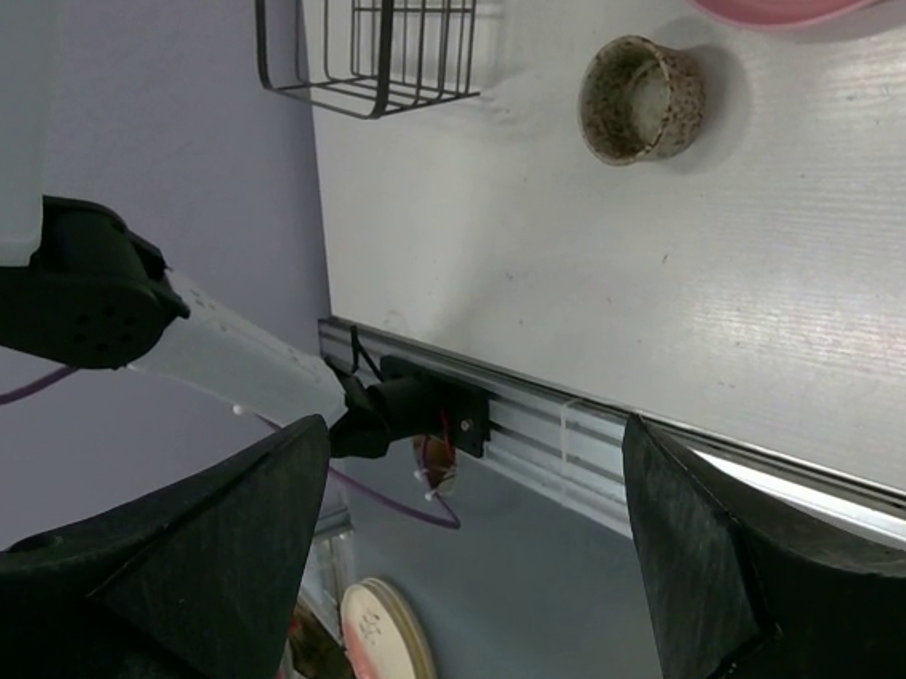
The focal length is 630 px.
<question>To sit in the horizontal centre of the image, should the grey-brown dish near 644,95 move right or left?</question>
<answer>Left.</answer>
<question>Is the grey-brown dish near 644,95 narrower than a width of 5 cm?</question>
<answer>No.</answer>
<question>Along the horizontal axis of the image, is the grey-brown dish near 644,95 left or right of the rack near 389,47?</question>
<answer>Right.</answer>
